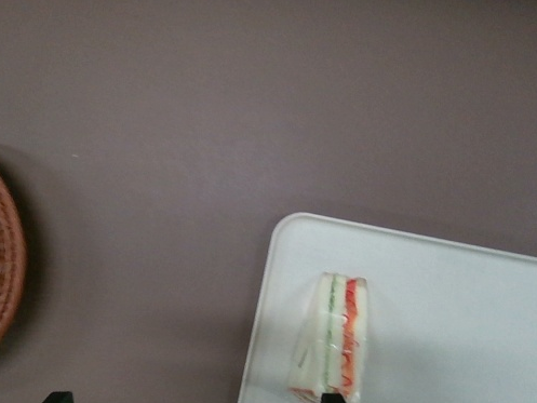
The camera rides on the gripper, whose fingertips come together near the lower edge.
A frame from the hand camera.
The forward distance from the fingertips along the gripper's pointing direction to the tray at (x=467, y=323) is 28.2 cm.
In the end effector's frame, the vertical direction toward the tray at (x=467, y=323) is down.
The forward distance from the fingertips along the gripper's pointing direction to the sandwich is 23.1 cm.
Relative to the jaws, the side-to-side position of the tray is 27.0 cm right.
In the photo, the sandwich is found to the right of the gripper.
